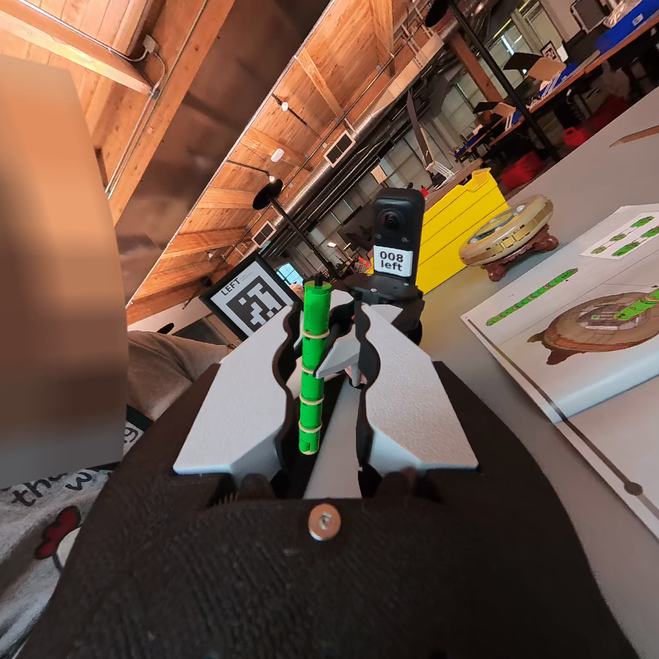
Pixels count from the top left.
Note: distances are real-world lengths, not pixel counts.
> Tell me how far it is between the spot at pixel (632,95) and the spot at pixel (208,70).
That's roughly 417 cm.
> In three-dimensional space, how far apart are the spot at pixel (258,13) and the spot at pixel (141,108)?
That's roughly 141 cm.
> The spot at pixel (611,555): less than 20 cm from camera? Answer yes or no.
Yes
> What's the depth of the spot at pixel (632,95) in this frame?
280 cm from the camera.
